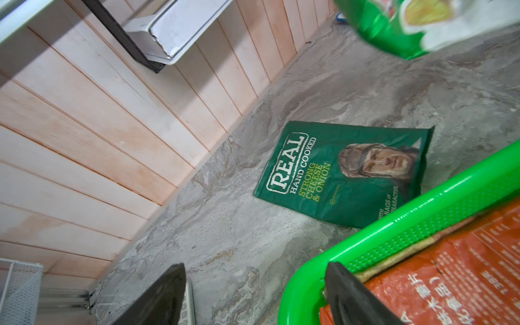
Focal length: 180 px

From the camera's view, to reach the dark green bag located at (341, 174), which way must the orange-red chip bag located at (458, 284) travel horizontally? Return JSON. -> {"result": "left"}
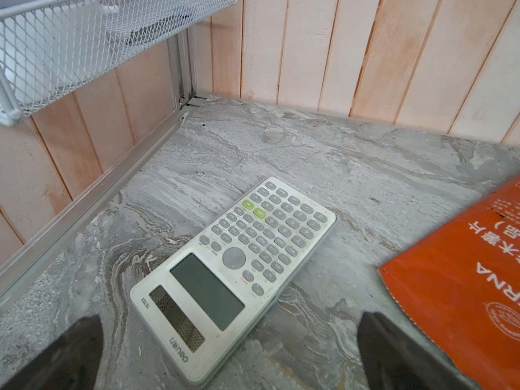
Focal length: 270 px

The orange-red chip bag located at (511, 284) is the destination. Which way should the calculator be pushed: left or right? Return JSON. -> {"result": "right"}
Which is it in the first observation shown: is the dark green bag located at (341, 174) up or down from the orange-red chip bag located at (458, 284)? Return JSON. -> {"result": "up"}
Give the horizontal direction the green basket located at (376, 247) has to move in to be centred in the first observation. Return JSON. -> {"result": "left"}
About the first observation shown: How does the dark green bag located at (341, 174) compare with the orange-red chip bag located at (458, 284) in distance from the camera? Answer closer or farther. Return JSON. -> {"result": "farther"}
